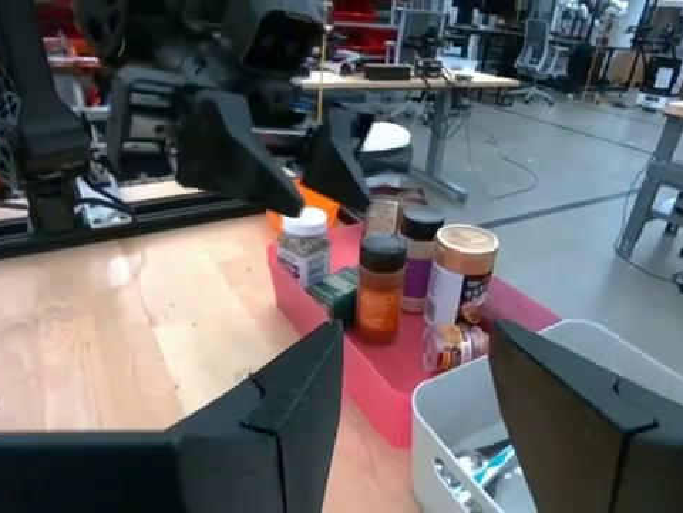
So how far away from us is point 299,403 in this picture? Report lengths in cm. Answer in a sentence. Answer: The distance from the camera to point 299,403 is 6.7 cm.
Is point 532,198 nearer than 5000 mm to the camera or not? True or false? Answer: True
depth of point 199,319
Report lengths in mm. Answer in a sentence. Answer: Point 199,319 sits 487 mm from the camera.
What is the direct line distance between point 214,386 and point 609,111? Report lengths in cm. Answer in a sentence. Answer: A straight line from point 214,386 to point 609,111 would be 646.0 cm long.
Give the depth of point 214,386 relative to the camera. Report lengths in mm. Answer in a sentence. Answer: From the lens, point 214,386 is about 406 mm away.
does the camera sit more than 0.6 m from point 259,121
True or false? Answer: False
